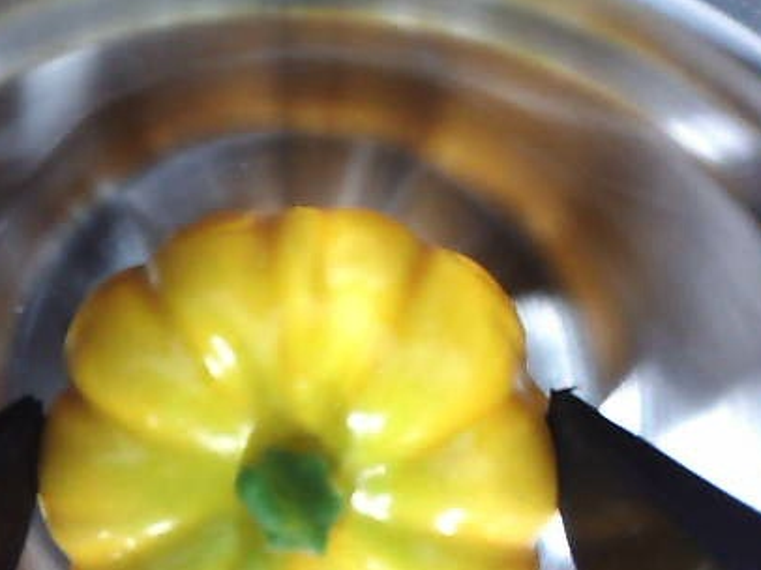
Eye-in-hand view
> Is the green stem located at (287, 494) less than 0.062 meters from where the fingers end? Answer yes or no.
Yes.
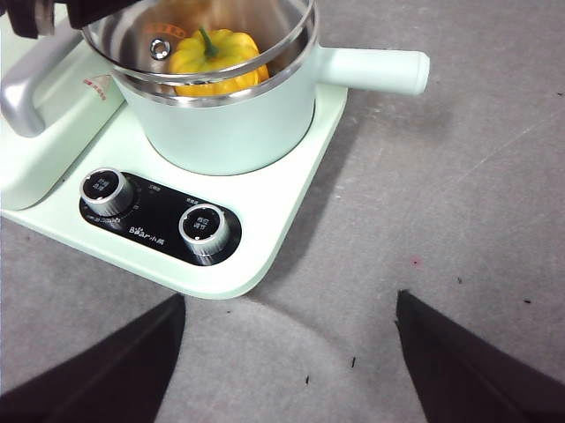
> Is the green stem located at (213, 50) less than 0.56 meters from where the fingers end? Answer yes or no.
Yes.
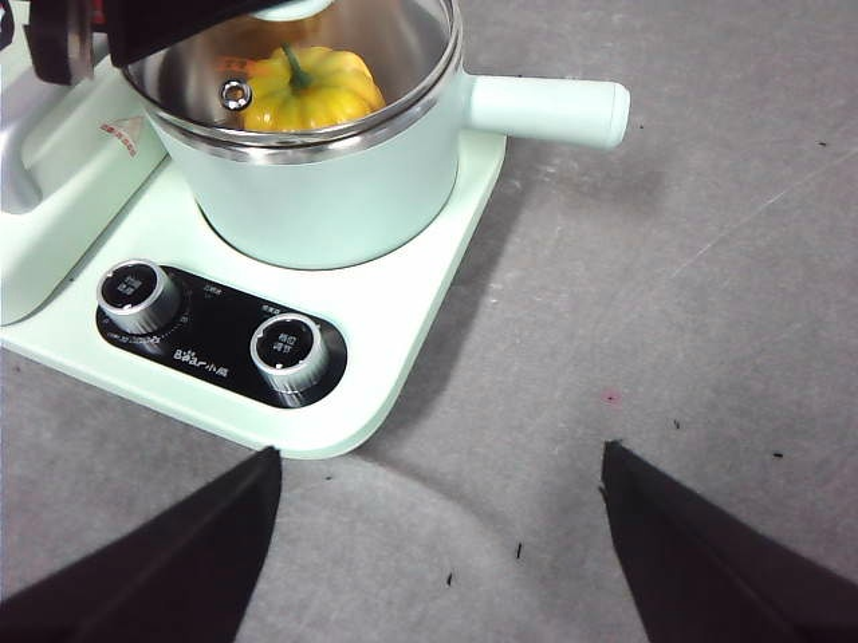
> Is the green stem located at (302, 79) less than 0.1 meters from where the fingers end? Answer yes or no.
No.
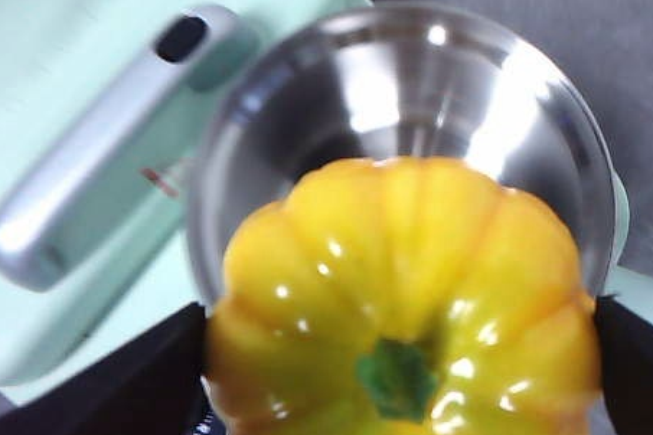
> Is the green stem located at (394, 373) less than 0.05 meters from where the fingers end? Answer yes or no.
Yes.
